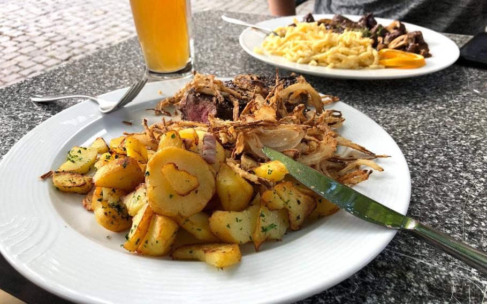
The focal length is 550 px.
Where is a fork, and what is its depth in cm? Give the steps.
Position in the image: (100, 101)
Edges: (31, 100), (139, 91)
Size in pixels = √((139 − 31)² + (100 − 91)²) = 108 px
True size ≈ 11.4 cm
Depth = focal length × true size ÷ size in pixels = 550 × 11.4 ÷ 108 = 58.1 cm
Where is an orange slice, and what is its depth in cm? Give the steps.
Position in the image: (400, 59)
Edges: (379, 55), (425, 62)
Size in pixels = √((425 − 379)² + (62 − 55)²) = 47 px
True size ≈ 5.8 cm
Depth = focal length × true size ÷ size in pixels = 550 × 5.8 ÷ 47 = 67.9 cm
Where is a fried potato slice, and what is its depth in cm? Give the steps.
Position in the image: (210, 253)
Edges: (172, 251), (241, 255)
Size in pixels = √((241 − 172)² + (255 − 251)²) = 69 px
True size ≈ 4.9 cm
Depth = focal length × true size ÷ size in pixels = 550 × 4.9 ÷ 69 = 39.1 cm
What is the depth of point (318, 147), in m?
0.46
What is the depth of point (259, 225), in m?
0.41
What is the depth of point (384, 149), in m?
0.48
